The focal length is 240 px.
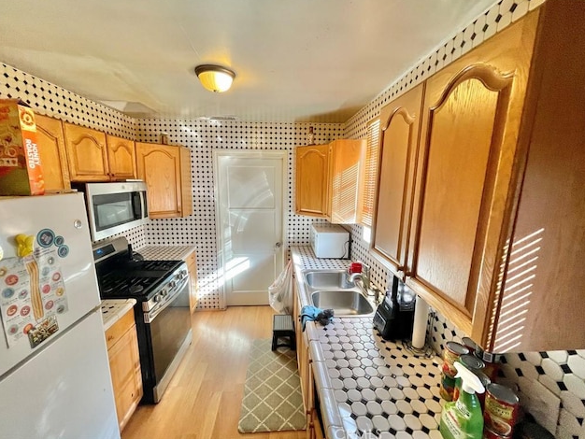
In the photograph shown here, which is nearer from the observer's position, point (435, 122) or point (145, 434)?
point (435, 122)

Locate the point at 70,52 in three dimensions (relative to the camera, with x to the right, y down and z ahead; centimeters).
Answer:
(-117, -88, 125)

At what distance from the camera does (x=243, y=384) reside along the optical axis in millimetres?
2040

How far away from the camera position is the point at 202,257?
3.04 meters

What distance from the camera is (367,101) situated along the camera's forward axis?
78.9 inches

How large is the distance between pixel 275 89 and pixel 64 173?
152cm

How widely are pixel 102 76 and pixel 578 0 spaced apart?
214 cm

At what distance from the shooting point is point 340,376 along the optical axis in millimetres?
1063

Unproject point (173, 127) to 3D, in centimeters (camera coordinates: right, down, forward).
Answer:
(-136, -105, 274)

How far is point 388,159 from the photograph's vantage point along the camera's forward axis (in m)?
1.12

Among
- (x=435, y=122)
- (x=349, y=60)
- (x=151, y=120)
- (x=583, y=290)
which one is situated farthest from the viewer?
(x=151, y=120)

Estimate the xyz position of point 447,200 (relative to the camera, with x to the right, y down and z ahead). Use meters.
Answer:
(0.46, -0.06, 0.73)

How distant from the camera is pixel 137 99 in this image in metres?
2.04

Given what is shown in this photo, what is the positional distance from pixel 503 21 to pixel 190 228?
301cm

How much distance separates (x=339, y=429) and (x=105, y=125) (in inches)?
112

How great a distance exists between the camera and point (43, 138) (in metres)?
1.42

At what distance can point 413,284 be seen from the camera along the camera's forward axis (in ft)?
2.92

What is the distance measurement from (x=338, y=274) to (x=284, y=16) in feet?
6.14

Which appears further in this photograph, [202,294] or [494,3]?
[202,294]

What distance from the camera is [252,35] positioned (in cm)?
108

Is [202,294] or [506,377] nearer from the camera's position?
[506,377]

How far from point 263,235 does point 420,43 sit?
2424 mm

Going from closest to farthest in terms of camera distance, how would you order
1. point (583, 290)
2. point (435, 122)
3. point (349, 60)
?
point (583, 290)
point (435, 122)
point (349, 60)
